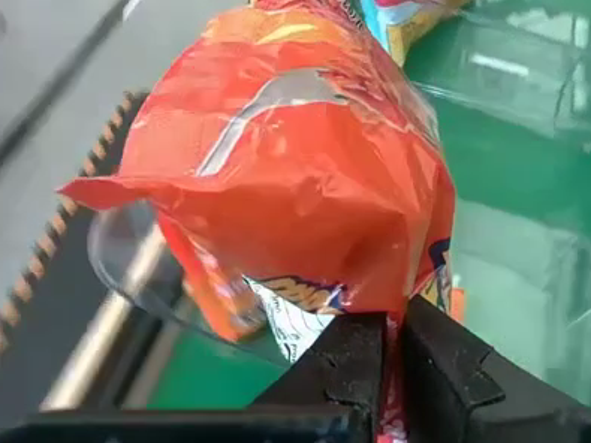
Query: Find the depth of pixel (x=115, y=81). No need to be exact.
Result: Around 166cm
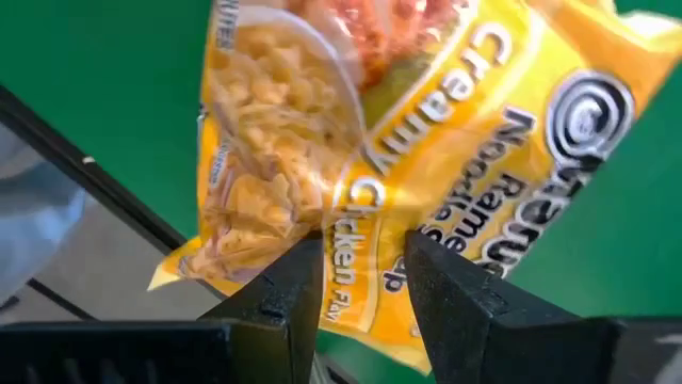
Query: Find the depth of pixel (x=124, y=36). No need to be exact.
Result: Around 11cm
